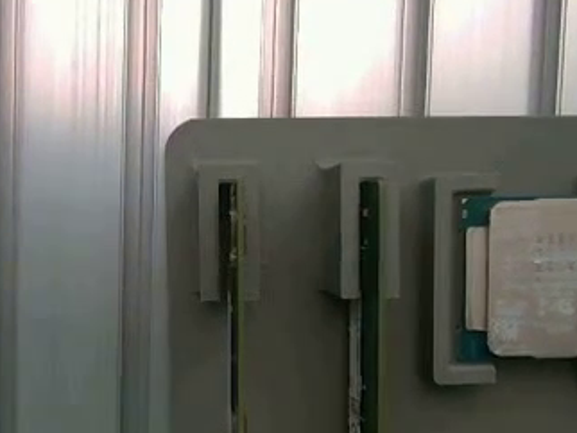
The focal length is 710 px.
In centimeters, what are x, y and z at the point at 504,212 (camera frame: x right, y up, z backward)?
(5.7, 0.1, -19.8)

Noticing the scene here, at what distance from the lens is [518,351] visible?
0.20 meters

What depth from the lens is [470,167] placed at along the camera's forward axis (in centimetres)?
21.1

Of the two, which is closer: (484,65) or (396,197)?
(396,197)

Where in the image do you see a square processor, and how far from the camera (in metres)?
[552, 278], 0.200 metres

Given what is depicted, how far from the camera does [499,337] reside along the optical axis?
0.651 feet

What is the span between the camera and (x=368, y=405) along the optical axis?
0.612 feet

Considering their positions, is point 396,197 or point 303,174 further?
point 303,174

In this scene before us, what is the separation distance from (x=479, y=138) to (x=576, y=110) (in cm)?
3.4

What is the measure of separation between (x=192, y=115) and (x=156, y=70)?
1.7 cm

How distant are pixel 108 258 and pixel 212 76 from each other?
6.2 cm

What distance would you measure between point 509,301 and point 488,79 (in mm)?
67

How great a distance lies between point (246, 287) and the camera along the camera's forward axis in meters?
0.18

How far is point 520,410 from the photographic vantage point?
0.21 meters

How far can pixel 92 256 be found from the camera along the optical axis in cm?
20.4

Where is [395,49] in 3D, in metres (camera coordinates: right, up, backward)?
(0.031, 0.049, -0.217)

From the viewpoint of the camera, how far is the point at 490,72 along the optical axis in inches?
8.70

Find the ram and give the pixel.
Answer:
[235,333]
